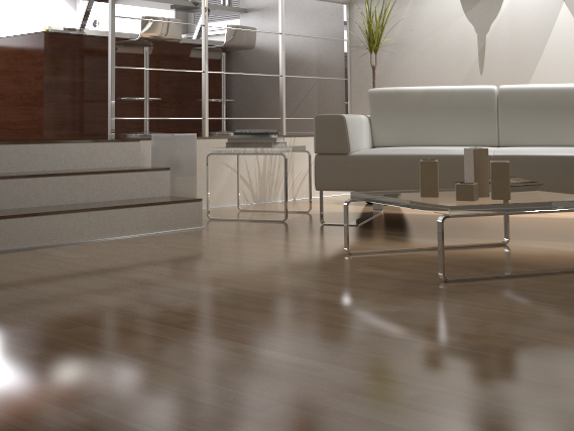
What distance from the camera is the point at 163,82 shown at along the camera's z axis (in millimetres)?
6978

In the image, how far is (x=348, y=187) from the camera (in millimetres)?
4557

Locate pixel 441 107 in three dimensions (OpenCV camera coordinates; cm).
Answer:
(87, -61, 502)

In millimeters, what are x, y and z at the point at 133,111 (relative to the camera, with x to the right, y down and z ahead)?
(-1185, -793, 6765)

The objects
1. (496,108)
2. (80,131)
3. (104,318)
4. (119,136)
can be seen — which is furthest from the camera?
(80,131)

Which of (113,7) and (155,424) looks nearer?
(155,424)

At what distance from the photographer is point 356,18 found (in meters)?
6.65

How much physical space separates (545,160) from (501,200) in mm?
1116

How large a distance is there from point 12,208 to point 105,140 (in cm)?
82

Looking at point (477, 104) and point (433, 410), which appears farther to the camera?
point (477, 104)

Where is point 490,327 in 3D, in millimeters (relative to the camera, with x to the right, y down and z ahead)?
(523, 279, 2421)

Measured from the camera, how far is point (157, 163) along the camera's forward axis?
508cm

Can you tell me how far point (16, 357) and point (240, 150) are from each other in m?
2.94

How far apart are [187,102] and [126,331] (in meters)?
5.01

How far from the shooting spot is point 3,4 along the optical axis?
8.34 m

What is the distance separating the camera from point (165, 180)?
186 inches

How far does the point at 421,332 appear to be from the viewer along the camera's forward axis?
7.73ft

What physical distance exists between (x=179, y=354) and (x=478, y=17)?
4493 millimetres

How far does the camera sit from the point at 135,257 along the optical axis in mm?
3588

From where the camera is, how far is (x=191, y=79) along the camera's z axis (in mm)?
7196

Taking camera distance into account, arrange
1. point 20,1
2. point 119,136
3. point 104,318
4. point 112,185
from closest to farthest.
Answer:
point 104,318 → point 112,185 → point 119,136 → point 20,1

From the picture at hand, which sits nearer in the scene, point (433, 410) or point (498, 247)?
point (433, 410)

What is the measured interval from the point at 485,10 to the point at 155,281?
12.3ft
